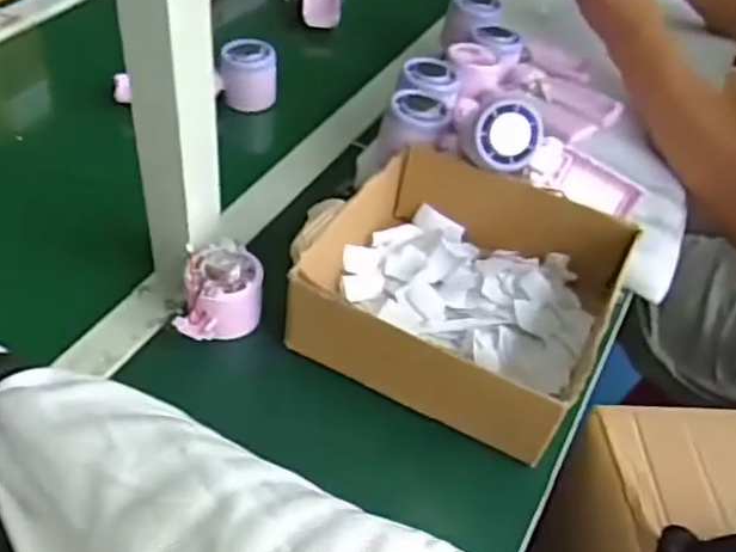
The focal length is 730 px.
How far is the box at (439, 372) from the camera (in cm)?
55.6
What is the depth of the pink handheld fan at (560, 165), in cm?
60.4
